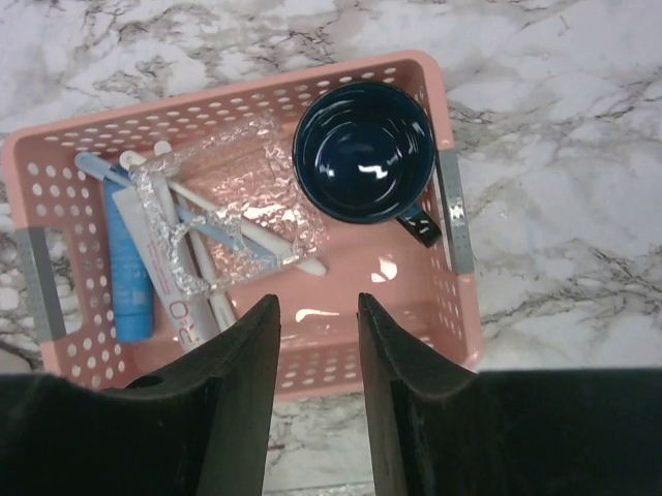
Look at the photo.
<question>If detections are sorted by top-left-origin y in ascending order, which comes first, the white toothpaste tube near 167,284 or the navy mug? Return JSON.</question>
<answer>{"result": "the navy mug"}</answer>
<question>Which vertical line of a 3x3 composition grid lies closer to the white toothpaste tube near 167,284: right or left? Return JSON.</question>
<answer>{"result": "left"}</answer>
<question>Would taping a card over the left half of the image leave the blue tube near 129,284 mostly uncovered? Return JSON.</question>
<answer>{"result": "no"}</answer>
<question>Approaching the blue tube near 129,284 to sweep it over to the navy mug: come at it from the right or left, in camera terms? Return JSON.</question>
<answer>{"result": "left"}</answer>
